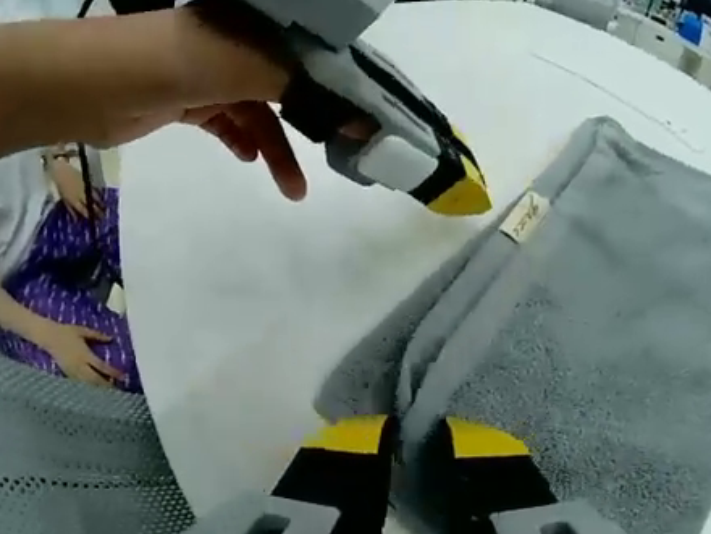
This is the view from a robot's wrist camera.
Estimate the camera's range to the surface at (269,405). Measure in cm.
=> Estimated at 14.0 cm.
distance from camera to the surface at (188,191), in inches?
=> Depth: 9.5 in.
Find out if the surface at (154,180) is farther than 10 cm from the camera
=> Yep
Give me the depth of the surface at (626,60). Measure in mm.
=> Around 450 mm.
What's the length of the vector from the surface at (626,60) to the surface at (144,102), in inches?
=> My estimate is 32.3 in.
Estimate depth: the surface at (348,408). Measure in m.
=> Roughly 0.136 m from the viewpoint.
